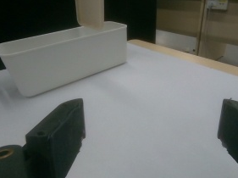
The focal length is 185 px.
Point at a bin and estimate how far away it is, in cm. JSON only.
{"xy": [61, 54], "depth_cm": 36.8}
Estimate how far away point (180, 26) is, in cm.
184.3
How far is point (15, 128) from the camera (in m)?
0.296
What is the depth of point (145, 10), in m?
1.331
